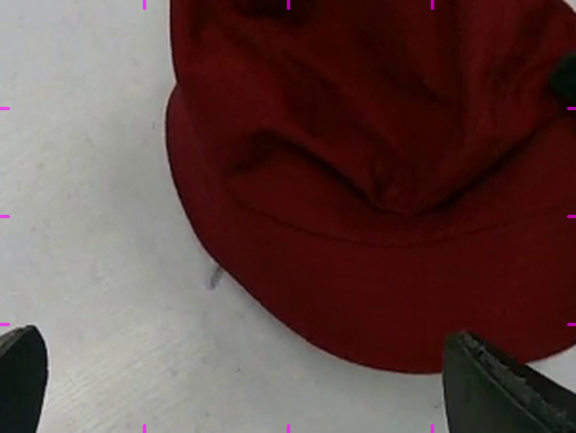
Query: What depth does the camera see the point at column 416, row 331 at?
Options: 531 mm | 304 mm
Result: 304 mm
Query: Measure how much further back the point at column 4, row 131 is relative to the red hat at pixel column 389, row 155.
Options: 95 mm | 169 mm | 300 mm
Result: 95 mm
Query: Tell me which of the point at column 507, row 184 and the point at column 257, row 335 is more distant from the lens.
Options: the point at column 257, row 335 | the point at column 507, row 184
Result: the point at column 257, row 335
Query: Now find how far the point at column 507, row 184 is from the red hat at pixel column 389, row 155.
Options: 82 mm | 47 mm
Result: 47 mm
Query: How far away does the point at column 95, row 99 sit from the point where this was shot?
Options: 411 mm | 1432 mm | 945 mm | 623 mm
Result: 411 mm
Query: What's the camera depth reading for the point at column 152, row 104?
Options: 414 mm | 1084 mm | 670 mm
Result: 414 mm
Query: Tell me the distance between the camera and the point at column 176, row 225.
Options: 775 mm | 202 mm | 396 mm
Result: 396 mm
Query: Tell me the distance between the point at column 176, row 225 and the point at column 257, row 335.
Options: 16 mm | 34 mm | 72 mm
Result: 72 mm
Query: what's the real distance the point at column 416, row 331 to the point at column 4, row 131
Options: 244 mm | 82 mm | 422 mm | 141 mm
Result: 244 mm
